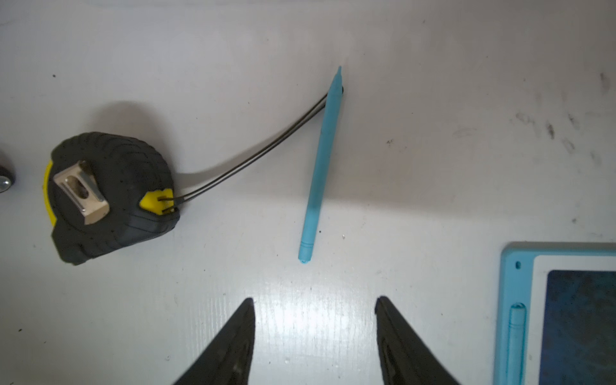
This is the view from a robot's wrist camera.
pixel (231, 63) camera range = 0.149 metres
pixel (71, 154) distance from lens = 0.130 metres
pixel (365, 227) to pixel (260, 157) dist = 0.088 metres
